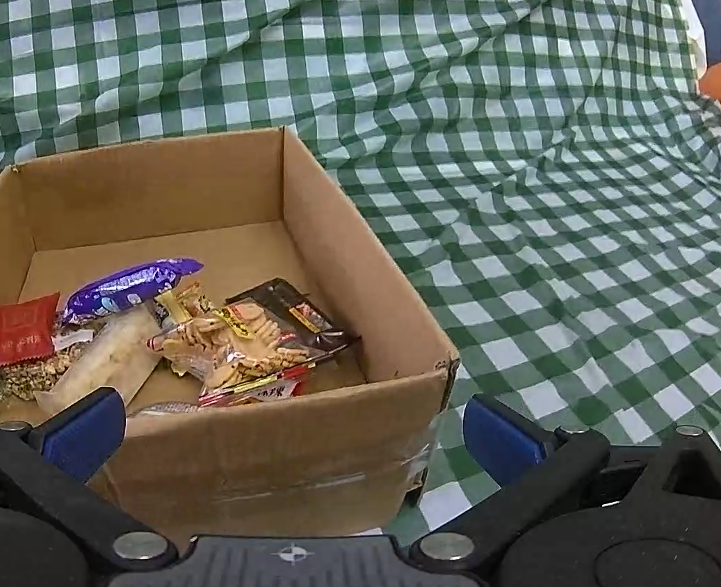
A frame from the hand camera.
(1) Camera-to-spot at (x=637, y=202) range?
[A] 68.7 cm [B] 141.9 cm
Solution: [A] 68.7 cm
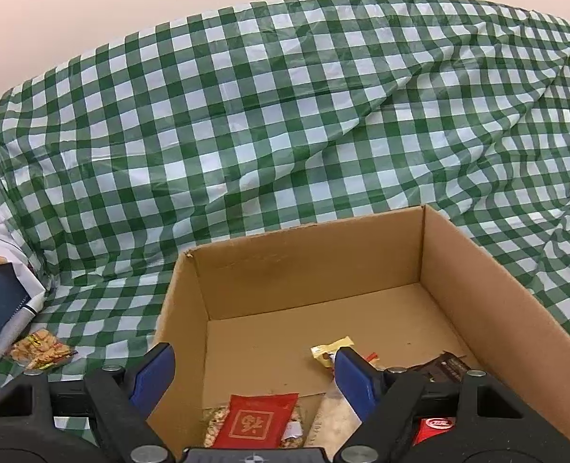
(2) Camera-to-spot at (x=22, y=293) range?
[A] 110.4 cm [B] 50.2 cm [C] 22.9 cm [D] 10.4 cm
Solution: [B] 50.2 cm
